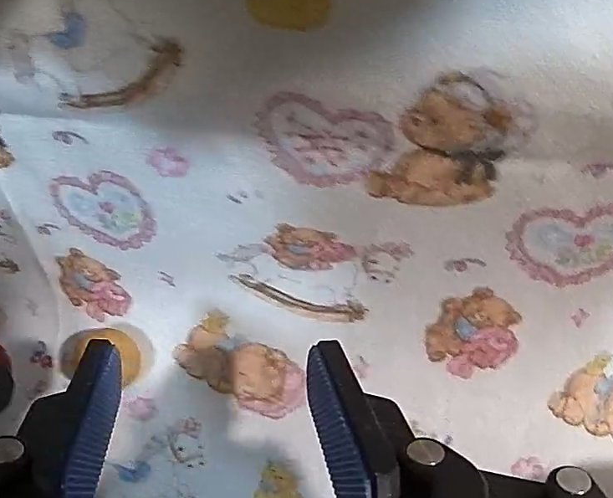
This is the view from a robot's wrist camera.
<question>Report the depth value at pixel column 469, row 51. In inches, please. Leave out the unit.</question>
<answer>3.3</answer>
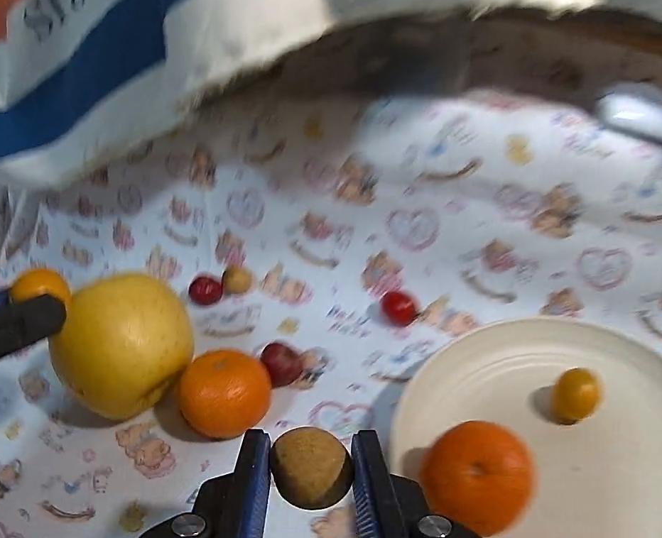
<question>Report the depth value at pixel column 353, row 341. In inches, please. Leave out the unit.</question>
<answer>11.4</answer>
